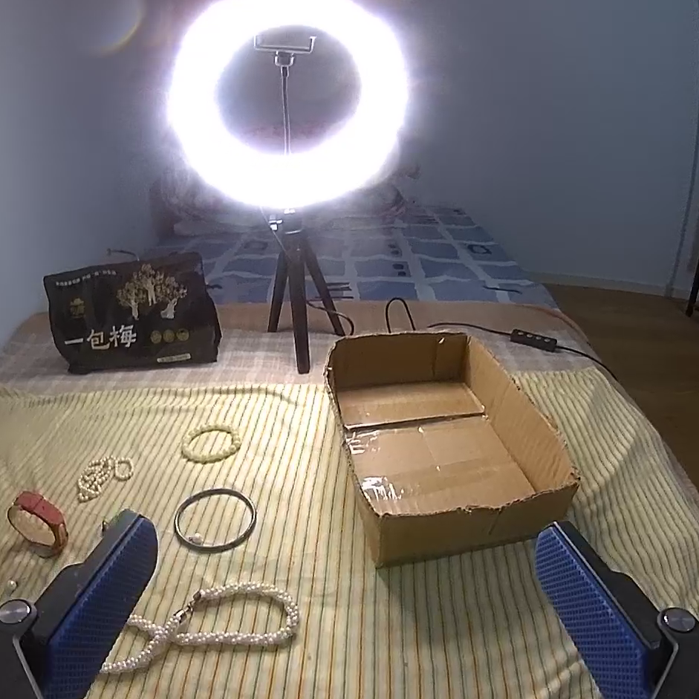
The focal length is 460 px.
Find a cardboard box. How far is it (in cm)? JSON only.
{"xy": [456, 463], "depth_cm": 41.7}
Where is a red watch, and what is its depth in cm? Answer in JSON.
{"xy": [39, 523], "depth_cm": 31.7}
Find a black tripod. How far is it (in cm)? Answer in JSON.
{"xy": [295, 258], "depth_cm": 56.2}
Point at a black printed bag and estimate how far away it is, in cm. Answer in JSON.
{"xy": [138, 312], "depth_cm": 56.0}
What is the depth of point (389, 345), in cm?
51.8
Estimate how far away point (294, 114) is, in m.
0.467
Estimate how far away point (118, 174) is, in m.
1.009
